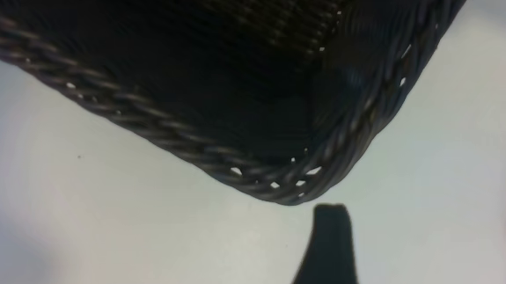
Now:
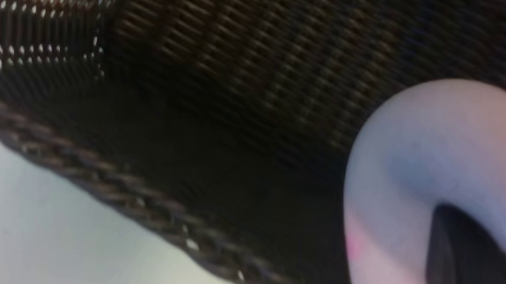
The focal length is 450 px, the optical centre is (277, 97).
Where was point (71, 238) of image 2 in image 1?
out of view
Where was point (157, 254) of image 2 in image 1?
[13, 109]
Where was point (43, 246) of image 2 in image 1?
out of view
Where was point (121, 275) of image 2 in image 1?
out of view
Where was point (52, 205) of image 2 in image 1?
out of view
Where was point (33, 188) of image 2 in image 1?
out of view
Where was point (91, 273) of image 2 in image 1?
out of view
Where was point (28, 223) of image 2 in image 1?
out of view
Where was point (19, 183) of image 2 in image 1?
out of view
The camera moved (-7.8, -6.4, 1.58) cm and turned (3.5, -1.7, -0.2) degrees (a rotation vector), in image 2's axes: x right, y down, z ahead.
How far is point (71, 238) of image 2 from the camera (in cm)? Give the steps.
Same point in image 1: out of view, so can't triangulate
Estimated depth ≈ 25.8 cm
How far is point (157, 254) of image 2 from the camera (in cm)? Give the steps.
Same point in image 1: (13, 109)
Lens distortion: small
With the camera's turn undone = (13, 109) rotated by (-3.5, 1.7, 0.2) degrees = (30, 135)
Parallax in x = 30 - 157 = -127 px
Pixels from centre = 30 - 277 = -247 px
Depth = (focal length × move right - pixels from centre × move ahead) / parallax = (450 × (-7.8) - (-247) × 1.58) / (-127) = (-3510 - (-390.26)) / (-127) = -3119.74 / (-127) = 24.6 cm
